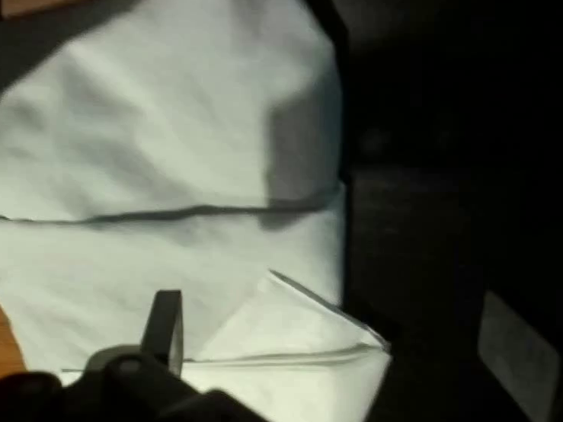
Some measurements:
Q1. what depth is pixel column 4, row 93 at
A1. ~0.231 m.

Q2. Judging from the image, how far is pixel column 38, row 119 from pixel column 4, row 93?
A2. ~0.023 m.

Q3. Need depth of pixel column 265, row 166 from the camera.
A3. ~0.214 m.

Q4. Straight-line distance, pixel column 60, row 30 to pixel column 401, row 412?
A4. ~0.227 m.

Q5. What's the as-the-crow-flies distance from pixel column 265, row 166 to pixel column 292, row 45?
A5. ~0.045 m.

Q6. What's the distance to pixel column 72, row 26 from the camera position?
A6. ~0.222 m.

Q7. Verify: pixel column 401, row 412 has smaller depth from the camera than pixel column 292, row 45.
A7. No.

